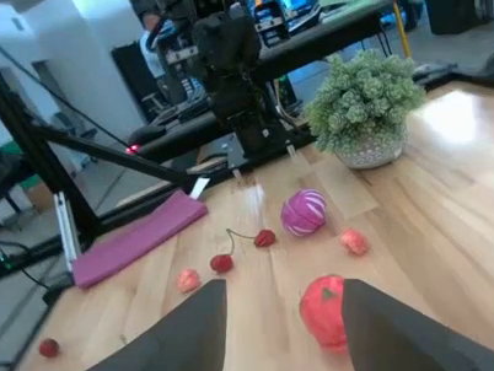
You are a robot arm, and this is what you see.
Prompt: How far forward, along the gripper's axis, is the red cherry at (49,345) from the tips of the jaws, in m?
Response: 0.285 m.

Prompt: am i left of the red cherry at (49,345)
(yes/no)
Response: No.

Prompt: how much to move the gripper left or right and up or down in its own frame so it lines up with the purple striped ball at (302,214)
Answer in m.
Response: 0.043 m to the right, 0.091 m down.

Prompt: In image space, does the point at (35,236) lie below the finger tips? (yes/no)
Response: No.

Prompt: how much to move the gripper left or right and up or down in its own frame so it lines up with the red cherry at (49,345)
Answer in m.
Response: 0.247 m to the left, 0.239 m down.

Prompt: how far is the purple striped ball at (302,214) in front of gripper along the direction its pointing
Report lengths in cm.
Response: 32.3 cm.

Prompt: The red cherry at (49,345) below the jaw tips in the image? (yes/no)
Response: Yes.

